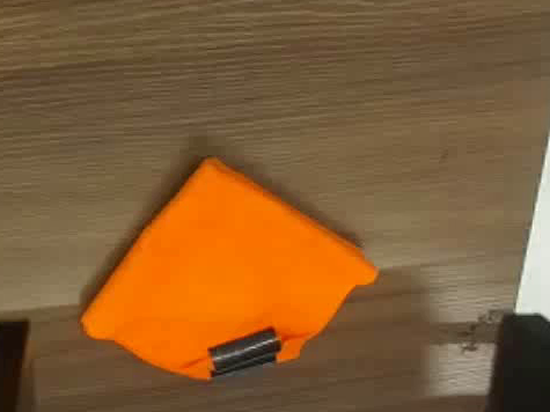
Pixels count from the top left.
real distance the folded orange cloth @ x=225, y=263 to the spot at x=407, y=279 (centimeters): 14
